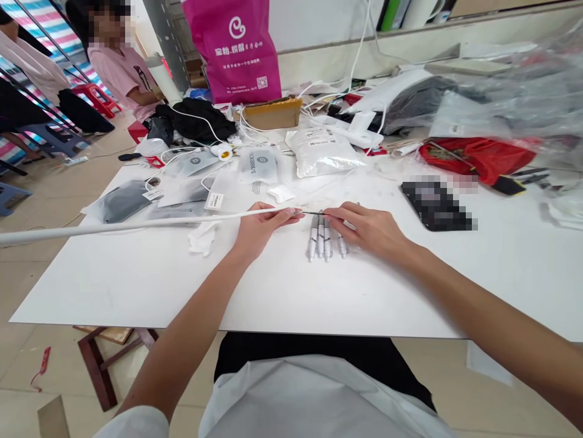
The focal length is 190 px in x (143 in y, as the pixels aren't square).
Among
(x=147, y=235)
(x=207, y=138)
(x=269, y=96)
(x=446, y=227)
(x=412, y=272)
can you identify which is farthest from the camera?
(x=269, y=96)

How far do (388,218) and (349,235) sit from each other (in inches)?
2.81

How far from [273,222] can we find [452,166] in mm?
493

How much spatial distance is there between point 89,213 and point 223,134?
1.623 feet

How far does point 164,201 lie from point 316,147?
17.23 inches

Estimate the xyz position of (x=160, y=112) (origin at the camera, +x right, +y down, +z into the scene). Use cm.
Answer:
(-42.3, -45.3, 55.9)

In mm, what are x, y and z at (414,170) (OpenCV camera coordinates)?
(299, -159, 537)

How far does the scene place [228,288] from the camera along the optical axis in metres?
0.300

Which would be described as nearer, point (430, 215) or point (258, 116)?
point (430, 215)

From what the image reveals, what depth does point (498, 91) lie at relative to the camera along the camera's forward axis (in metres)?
0.617

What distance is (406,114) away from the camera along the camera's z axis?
1.793 ft

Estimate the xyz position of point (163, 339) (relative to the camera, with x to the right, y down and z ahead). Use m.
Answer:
(-0.185, 0.231, 0.243)

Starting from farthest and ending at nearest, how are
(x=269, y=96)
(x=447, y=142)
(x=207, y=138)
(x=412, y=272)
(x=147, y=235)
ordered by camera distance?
(x=269, y=96) > (x=207, y=138) > (x=447, y=142) > (x=147, y=235) > (x=412, y=272)

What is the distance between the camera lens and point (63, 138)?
1817mm

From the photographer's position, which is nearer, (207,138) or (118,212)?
(118,212)

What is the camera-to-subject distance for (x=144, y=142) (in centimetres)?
51.6

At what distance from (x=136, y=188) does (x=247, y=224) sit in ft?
1.261

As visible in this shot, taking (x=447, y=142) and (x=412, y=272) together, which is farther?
(x=447, y=142)

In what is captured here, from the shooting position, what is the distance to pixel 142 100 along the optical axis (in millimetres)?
1046

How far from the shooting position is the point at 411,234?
1.474 feet

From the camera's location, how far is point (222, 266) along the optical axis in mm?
300

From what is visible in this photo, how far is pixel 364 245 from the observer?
35.4cm

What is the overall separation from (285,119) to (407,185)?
482mm
